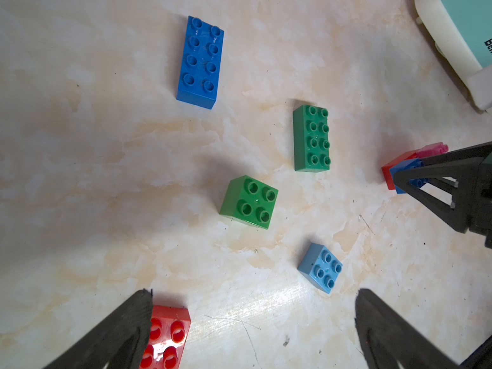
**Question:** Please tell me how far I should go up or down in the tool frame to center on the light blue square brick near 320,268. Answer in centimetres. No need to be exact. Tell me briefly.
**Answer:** Move the gripper 7 centimetres down.

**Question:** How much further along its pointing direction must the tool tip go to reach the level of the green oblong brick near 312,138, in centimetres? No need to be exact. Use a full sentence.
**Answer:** Projected onto the approach axis, the distance from the fingertips to the green oblong brick near 312,138 comes to 15 centimetres.

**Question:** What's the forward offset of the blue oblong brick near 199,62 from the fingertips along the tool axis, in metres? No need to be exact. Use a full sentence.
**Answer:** For the fingertips to be even with the blue oblong brick near 199,62, the arm must advance 0.14 metres.

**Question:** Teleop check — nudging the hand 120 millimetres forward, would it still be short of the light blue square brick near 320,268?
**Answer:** No

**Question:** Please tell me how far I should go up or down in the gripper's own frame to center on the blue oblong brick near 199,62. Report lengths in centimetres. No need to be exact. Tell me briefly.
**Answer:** Go 9 centimetres up.

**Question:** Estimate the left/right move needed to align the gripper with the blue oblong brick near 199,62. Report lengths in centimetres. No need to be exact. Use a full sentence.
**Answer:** Measured sideways from the fingers, the position of the blue oblong brick near 199,62 is 4 centimetres to the left.

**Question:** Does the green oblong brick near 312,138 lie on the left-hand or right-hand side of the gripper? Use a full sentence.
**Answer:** To grasp the green oblong brick near 312,138, the jaws have to slide right.

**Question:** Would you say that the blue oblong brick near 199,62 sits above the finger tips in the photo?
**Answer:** Yes.

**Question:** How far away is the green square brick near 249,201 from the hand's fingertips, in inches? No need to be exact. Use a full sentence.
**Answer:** The straight-line distance between the gripper tips and the green square brick near 249,201 is 3 inches.

